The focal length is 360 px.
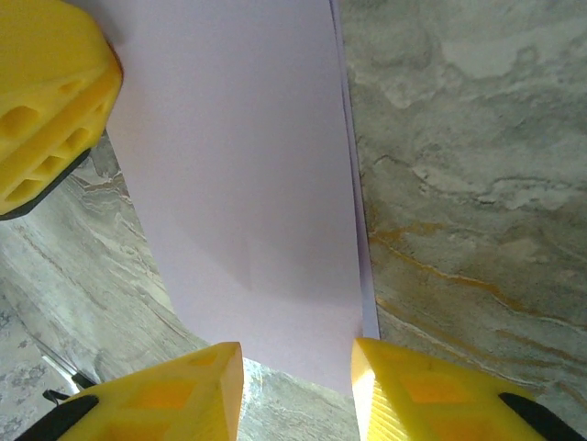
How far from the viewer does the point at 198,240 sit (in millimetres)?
128

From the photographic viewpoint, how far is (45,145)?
0.101m

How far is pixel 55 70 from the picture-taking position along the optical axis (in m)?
0.084

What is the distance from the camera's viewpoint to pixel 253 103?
84mm

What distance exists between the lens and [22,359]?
1.951 feet

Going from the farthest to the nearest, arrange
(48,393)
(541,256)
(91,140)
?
1. (48,393)
2. (91,140)
3. (541,256)

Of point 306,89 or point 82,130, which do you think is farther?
point 82,130

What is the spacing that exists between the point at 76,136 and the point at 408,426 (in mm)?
120

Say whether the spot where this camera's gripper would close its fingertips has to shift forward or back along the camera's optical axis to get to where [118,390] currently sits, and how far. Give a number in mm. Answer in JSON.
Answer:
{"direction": "back", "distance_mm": 27}

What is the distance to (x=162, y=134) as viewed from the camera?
111 millimetres

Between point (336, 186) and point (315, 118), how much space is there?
0.016m

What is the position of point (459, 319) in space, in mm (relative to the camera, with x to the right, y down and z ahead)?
(36, 22, 78)

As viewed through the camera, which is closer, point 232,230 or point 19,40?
point 19,40

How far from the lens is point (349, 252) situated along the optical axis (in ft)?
0.289

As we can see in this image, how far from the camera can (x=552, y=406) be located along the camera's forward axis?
0.075 meters

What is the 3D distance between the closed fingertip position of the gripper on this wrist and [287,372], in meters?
0.046

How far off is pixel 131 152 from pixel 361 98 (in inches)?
3.56

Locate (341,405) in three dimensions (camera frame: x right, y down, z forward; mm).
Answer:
(16, 64, 123)

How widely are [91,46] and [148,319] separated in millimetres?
150

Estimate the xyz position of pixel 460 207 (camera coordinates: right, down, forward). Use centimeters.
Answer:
(3.1, -0.3, 6.6)

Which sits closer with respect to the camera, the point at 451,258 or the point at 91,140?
the point at 451,258

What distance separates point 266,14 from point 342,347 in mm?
89

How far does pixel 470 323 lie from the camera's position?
0.077 meters

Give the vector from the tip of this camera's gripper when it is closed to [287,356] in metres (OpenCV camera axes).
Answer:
(-0.004, 0.013, 0.035)

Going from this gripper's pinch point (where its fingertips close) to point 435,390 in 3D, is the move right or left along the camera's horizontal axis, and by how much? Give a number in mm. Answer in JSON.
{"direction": "right", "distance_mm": 27}

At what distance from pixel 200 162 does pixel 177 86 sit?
0.071 ft

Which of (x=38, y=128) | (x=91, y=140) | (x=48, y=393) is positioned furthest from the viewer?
(x=48, y=393)
